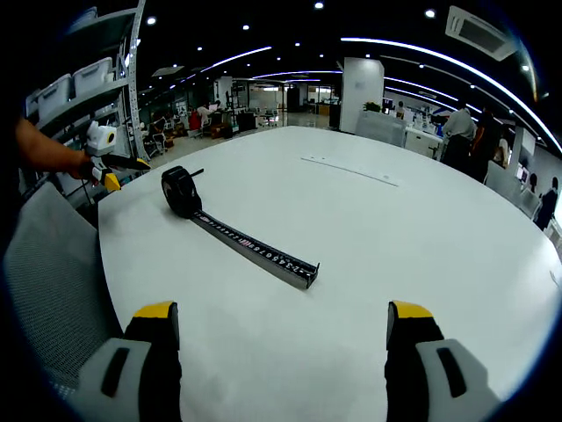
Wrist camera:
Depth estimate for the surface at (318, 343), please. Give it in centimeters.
14.4 cm.
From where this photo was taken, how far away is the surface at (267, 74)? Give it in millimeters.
4906 mm.
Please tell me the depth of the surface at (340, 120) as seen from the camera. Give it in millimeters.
4851 mm.
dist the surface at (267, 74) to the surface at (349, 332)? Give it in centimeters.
692.9 cm.
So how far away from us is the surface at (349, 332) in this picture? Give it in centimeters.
15.0 cm.
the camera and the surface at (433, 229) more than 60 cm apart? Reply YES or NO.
NO.
